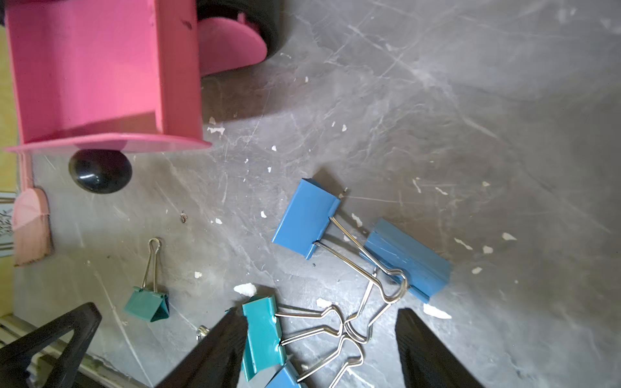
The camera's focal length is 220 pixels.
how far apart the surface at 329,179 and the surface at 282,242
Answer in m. 0.058
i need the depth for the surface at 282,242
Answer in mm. 167
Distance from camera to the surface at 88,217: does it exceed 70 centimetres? no
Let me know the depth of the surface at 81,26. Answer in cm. 16.4
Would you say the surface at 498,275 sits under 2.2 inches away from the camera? no
